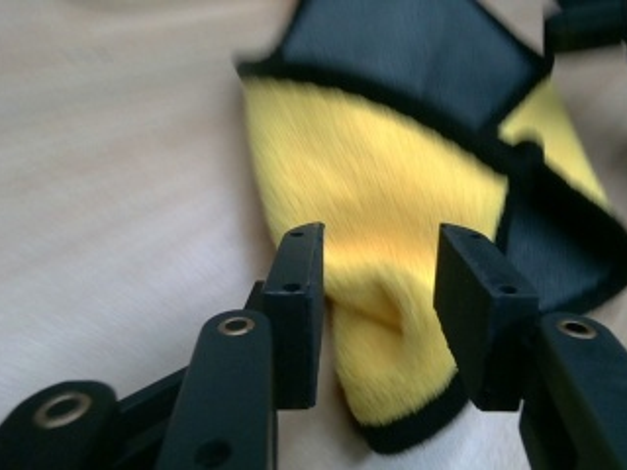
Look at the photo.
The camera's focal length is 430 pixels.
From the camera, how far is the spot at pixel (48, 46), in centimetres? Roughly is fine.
Depth: 18 cm.
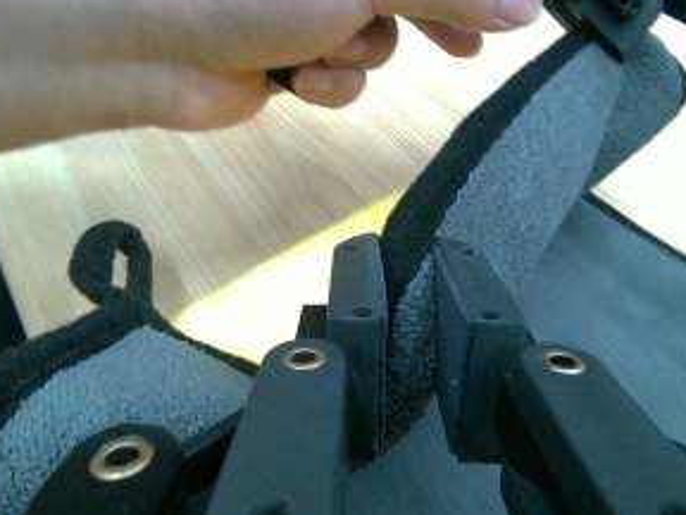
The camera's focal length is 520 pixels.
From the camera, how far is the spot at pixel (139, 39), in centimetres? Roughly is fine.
Depth: 13 cm.
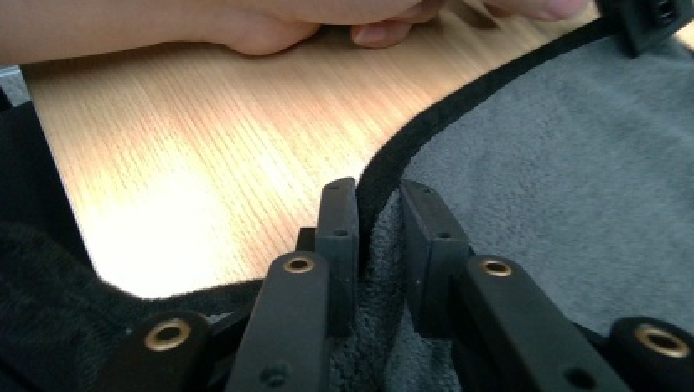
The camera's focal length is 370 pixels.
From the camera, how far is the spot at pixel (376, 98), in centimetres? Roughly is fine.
Depth: 15 cm.
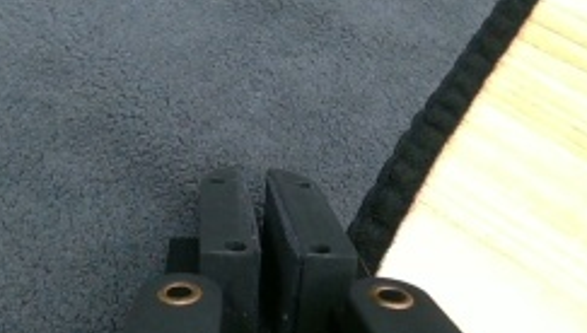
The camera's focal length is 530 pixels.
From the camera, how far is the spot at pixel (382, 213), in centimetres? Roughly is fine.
Depth: 11 cm.
